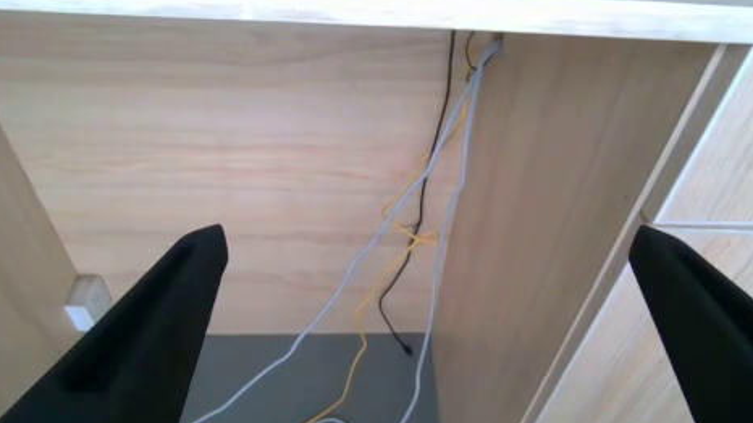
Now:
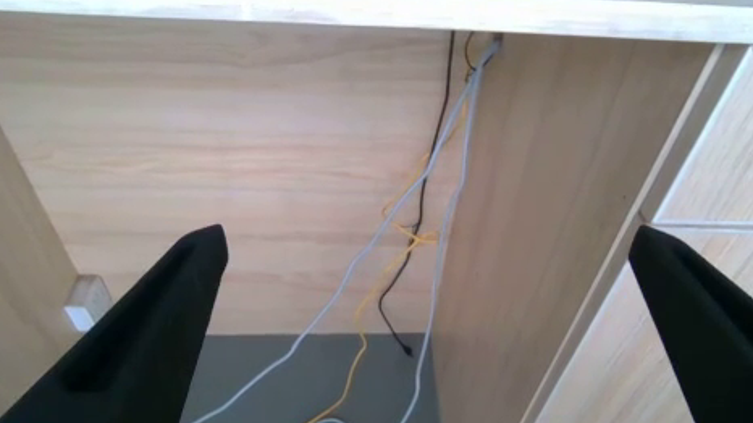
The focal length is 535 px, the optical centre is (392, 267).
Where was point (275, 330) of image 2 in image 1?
[275, 329]
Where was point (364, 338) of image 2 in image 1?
[364, 337]
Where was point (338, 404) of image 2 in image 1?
[338, 404]
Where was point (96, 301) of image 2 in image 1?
[96, 300]
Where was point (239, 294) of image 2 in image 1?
[239, 294]
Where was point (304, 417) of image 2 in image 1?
[304, 417]
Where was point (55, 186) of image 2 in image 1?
[55, 185]
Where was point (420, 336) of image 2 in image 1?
[421, 336]
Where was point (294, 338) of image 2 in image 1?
[294, 337]
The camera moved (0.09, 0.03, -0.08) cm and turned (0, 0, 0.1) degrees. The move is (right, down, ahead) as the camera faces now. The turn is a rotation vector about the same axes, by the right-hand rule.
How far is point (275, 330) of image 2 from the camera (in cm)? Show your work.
Same point in image 1: (275, 329)
Lens distortion: small
Without the rotation = (275, 329) rotated by (0, 0, -0.1) degrees = (275, 329)
Parallax in y = 329 - 330 = -1 px, too small to triangulate
Depth by eye ≈ 129.5 cm
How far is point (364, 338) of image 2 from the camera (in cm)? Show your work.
Same point in image 1: (364, 337)
Lens distortion: small
Without the rotation = (364, 337) rotated by (0, 0, -0.1) degrees = (364, 337)
Parallax in y = 337 - 338 = -1 px, too small to triangulate
Depth by eye ≈ 127.8 cm
